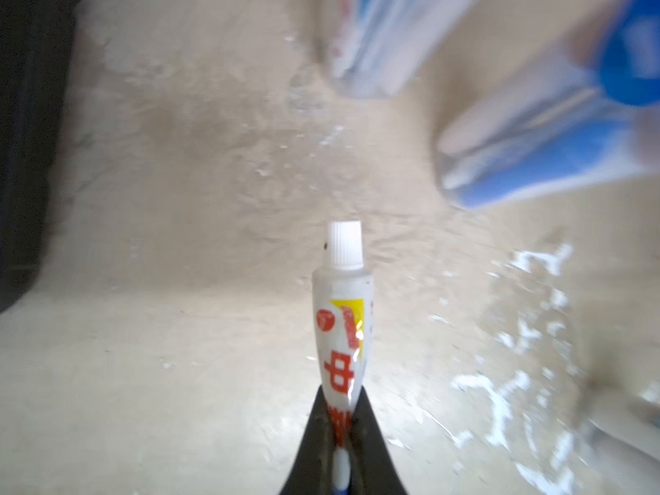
Of the point at [357, 123] and the point at [604, 366], the shallower in depth is the point at [357, 123].
Of the point at [120, 343] and the point at [604, 449], the shallower in depth is the point at [120, 343].
Of the point at [627, 143] and the point at [229, 301], the shallower in depth is the point at [627, 143].
The picture puts the point at [171, 283] at a depth of 175 mm.
Going straight from the point at [171, 283] to the point at [604, 449] covers 356 mm.
